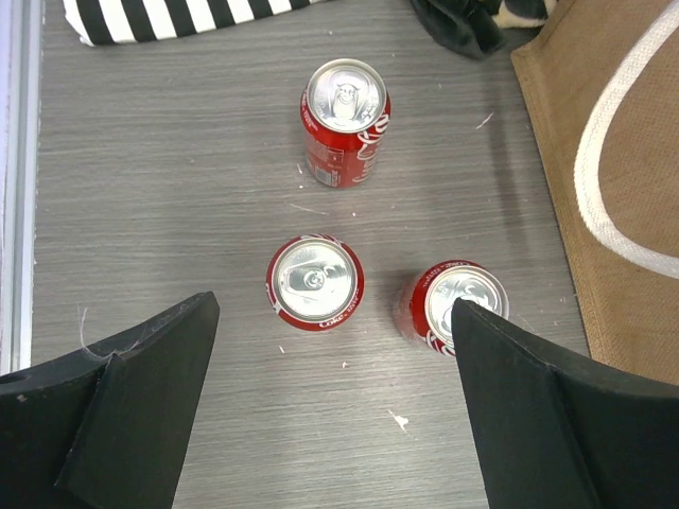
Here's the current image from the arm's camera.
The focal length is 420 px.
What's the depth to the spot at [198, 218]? I'd say 0.381 meters.
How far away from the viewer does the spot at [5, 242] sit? Roughly 0.372 meters.
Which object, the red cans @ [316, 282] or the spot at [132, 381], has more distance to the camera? That would be the red cans @ [316, 282].
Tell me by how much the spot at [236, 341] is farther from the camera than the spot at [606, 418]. My estimate is 0.302 meters.
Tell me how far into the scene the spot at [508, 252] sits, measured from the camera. 0.384 meters from the camera.
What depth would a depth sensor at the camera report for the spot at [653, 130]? I'd say 0.279 meters.
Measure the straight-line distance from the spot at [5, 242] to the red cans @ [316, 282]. I'd say 0.311 meters.
